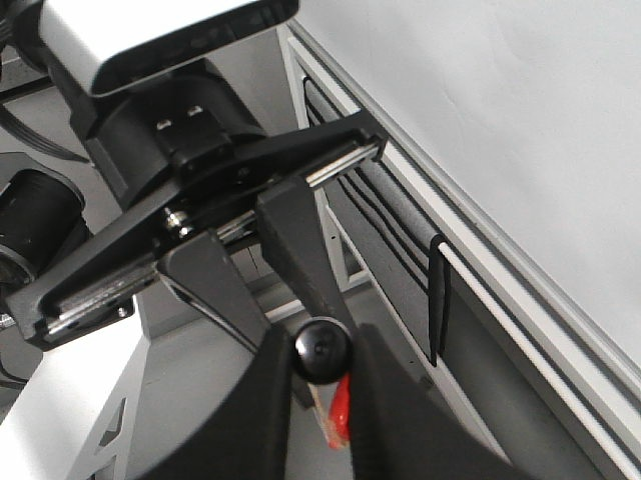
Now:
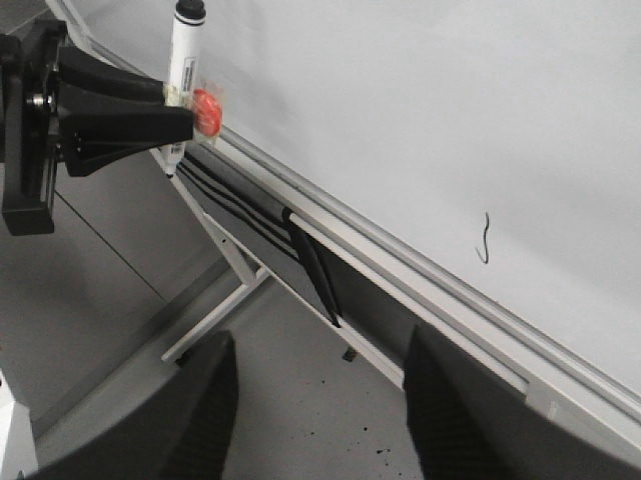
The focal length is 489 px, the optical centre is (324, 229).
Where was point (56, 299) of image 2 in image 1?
hidden
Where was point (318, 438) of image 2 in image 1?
hidden
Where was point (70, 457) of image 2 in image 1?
on the gripper
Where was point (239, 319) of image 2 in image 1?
hidden
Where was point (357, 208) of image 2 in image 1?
[547, 270]
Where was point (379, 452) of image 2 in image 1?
out of view
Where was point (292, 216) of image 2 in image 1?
[443, 245]
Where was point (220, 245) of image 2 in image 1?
[328, 240]
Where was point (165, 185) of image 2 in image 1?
hidden
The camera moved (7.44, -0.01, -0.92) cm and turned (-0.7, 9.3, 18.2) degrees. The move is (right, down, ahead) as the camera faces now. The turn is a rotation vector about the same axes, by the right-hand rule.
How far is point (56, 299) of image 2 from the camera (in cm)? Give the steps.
Match in image 1: hidden, so can't triangulate
Estimated depth ~ 106.2 cm
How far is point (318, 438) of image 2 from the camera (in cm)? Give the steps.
Match in image 1: hidden, so can't triangulate
Estimated depth ~ 110.2 cm
